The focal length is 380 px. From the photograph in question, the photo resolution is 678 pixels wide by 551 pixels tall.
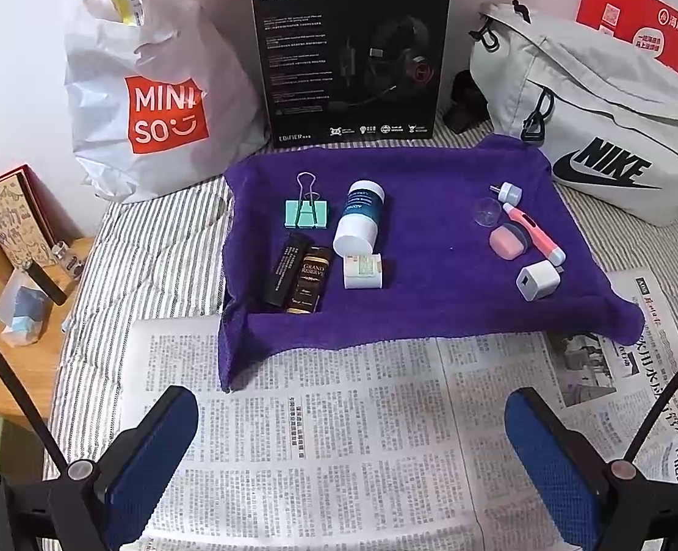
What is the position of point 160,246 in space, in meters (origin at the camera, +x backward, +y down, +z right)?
(-0.379, -0.033, -0.196)

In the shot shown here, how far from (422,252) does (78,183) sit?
63.2 centimetres

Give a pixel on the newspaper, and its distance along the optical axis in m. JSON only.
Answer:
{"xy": [334, 469], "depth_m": 0.241}

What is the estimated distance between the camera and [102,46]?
0.738 ft

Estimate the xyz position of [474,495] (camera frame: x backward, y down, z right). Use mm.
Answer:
(-219, 156, 95)

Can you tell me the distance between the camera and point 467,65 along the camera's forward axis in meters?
0.468

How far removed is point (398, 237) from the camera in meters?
0.360

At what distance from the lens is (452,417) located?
0.853 feet

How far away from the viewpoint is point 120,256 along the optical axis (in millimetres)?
373

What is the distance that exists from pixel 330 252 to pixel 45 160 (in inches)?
23.42

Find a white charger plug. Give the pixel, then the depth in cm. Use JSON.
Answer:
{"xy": [536, 280], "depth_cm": 29.2}

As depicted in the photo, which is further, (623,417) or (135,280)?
(135,280)

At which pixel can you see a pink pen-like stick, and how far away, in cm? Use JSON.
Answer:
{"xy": [542, 240], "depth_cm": 33.4}

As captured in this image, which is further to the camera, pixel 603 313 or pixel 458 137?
pixel 458 137

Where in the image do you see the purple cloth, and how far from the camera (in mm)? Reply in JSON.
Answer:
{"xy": [431, 287], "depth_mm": 324}

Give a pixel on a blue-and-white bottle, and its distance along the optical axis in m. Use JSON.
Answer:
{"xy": [358, 219], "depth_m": 0.328}

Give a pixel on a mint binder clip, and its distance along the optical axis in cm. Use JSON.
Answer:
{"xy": [307, 210], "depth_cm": 36.7}

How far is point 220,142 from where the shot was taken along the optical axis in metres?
0.390

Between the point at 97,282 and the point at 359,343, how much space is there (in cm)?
29.3

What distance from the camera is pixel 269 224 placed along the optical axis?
0.373 m

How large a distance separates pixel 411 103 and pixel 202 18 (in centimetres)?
26.6

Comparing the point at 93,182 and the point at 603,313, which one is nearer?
the point at 603,313

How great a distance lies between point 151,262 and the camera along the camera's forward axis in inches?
14.46
